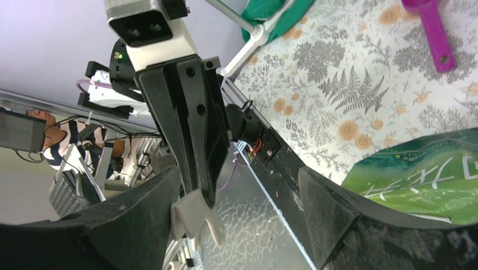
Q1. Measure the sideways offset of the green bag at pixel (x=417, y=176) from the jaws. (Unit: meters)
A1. Around 0.173 m to the right.

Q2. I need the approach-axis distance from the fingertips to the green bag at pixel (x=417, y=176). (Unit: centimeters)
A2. It's 4.0 cm.

